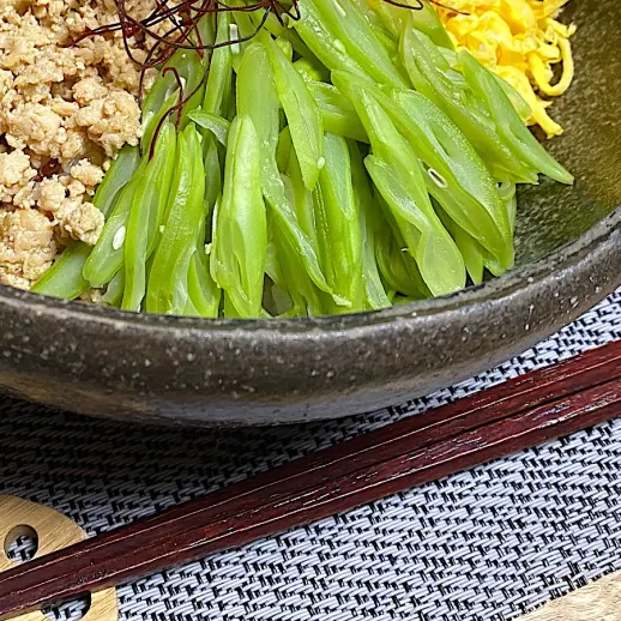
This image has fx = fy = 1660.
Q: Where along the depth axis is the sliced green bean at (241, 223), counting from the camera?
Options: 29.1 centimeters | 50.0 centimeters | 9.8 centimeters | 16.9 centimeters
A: 29.1 centimeters
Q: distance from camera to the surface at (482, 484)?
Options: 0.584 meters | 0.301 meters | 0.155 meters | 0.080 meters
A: 0.301 meters
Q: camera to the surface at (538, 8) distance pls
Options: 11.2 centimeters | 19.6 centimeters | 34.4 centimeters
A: 34.4 centimeters
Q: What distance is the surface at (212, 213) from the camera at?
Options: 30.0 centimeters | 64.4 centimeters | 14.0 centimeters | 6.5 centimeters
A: 30.0 centimeters
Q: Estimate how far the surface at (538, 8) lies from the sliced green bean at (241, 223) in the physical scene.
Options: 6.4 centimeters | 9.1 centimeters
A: 9.1 centimeters
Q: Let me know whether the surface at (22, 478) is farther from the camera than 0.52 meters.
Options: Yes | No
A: No
